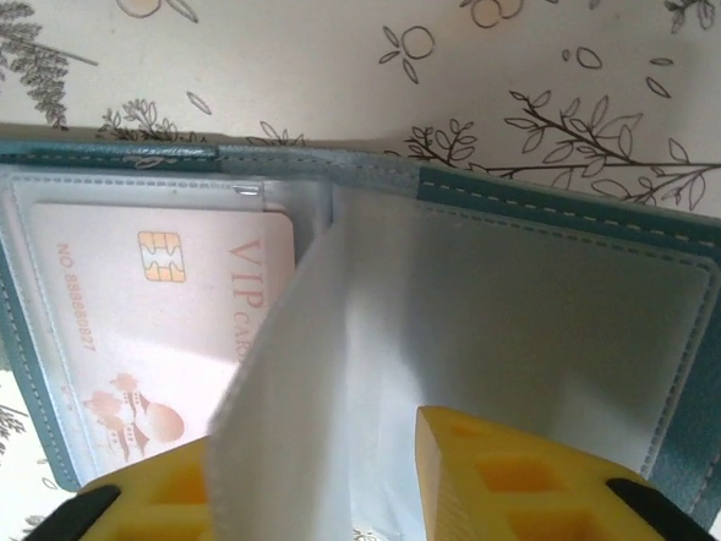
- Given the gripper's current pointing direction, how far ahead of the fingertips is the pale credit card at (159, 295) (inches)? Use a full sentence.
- To be level with the pale credit card at (159, 295), the gripper must still advance 0.9 inches.
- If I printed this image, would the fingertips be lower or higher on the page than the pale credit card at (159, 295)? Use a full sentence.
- In the image, the fingertips appear lower than the pale credit card at (159, 295).
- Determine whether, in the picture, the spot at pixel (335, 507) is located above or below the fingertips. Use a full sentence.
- In the picture, the spot at pixel (335, 507) is below the fingertips.
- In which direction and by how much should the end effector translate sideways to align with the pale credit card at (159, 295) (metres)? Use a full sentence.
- The arm's lateral step to align the jaws with the pale credit card at (159, 295) is 0.045 metres left.
